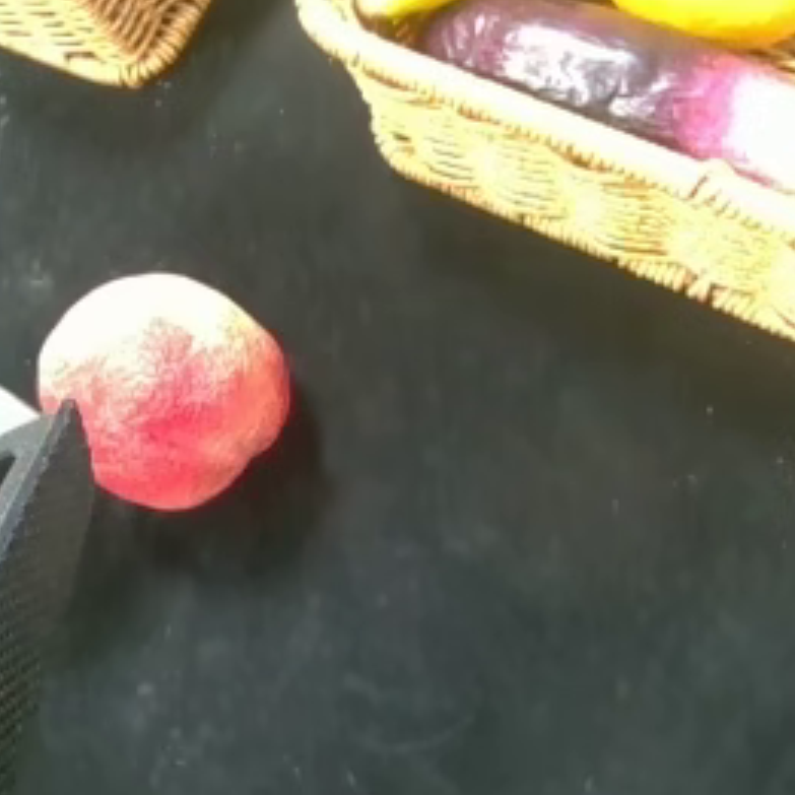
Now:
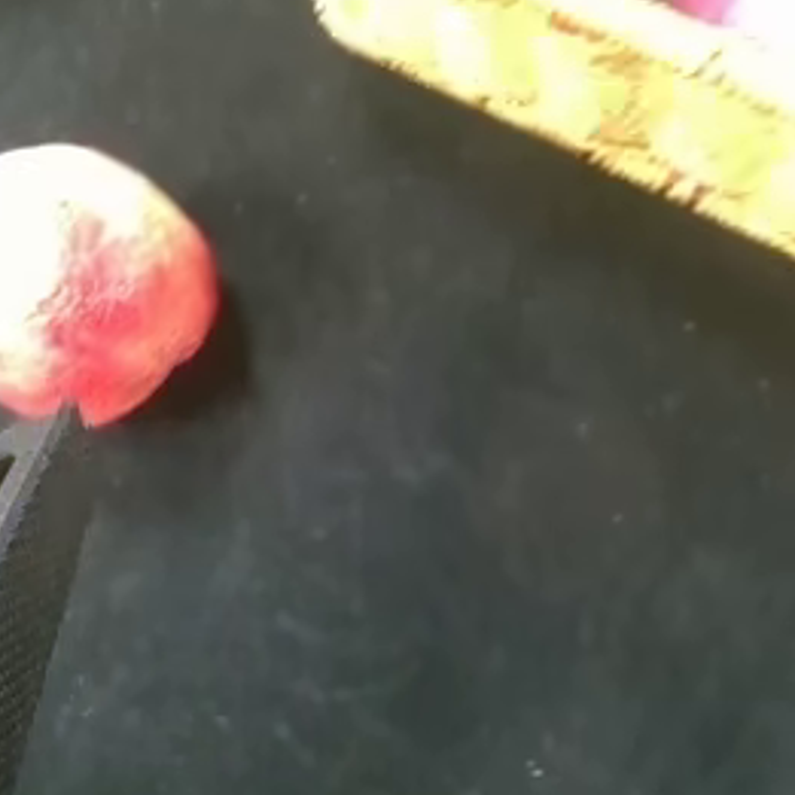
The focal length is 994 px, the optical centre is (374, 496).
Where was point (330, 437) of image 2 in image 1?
[391, 515]
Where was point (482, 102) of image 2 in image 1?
[521, 218]
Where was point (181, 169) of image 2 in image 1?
[260, 288]
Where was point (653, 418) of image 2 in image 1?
[679, 493]
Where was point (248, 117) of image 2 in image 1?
[317, 238]
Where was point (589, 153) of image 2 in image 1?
[616, 259]
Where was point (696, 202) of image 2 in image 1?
[712, 299]
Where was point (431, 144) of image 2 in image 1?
[476, 257]
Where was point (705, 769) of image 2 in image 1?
out of view
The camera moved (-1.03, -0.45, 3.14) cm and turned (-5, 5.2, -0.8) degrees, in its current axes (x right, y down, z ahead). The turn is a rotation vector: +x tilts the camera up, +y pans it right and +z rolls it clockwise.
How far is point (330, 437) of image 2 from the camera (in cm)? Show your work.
Match in image 1: (391, 515)
Lens distortion: small
Without the rotation = (391, 515) rotated by (5, -5.2, 0.8) degrees = (301, 428)
Shift in x = 301 − 330 = -29 px
Pixels from centre = 301 − 374 = -73 px
Depth = (focal length × move right − pixels from centre × move ahead) ÷ shift = (994 × (-1.03) − (-73) × 3.14) ÷ (-29) = (-1023.82 − (-229.22)) ÷ (-29) = -794.6 ÷ (-29) = 27.4 cm
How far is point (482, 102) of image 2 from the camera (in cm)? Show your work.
Match in image 1: (521, 218)
Lens distortion: small
Without the rotation = (521, 218) rotated by (5, -5.2, 0.8) degrees = (437, 127)
Shift in x = 437 − 482 = -45 px
Pixels from centre = 437 − 374 = 63 px
Depth = (focal length × move right − pixels from centre × move ahead) ÷ shift = (994 × (-1.03) − 63 × 3.14) ÷ (-45) = (-1023.82 − 197.82) ÷ (-45) = -1221.64 ÷ (-45) = 27.1 cm
